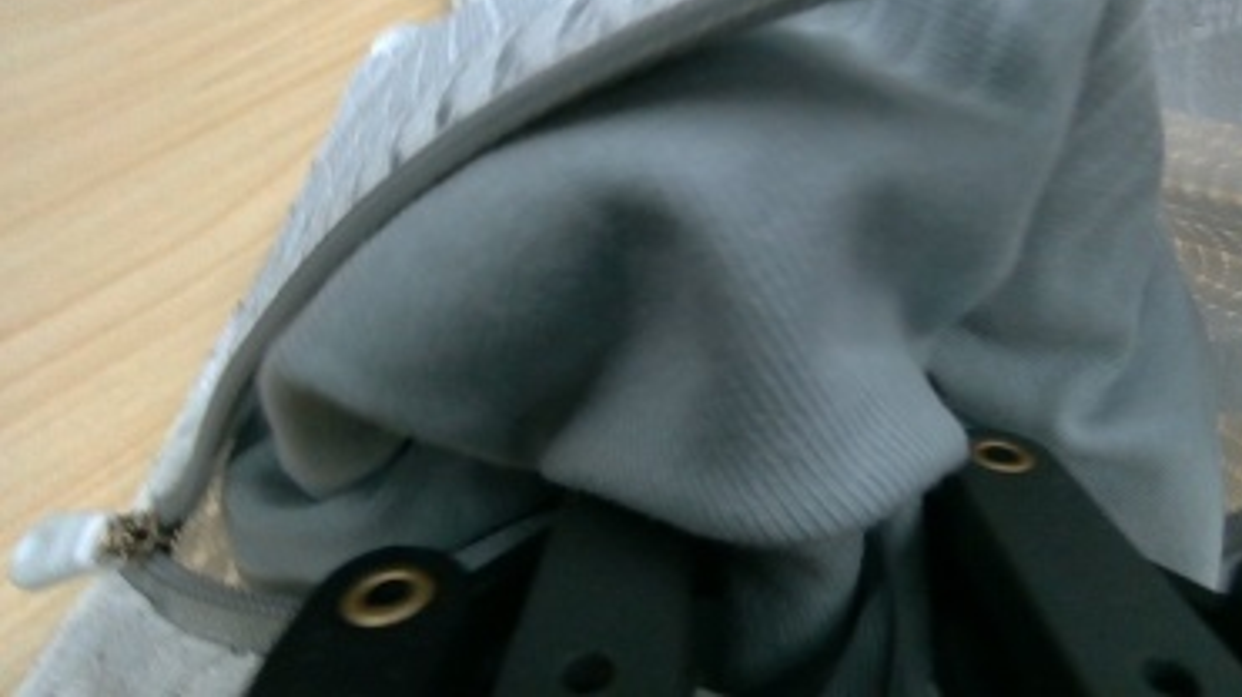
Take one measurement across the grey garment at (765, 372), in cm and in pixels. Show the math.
Actual size ≈ 13.1 cm
Endpoints: (230, 497), (1179, 277)
Apparent size = √((1179 − 230)² + (497 − 277)²) = 974 px
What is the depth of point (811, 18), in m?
0.073
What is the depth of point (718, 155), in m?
0.065
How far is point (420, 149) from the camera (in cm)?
7.5
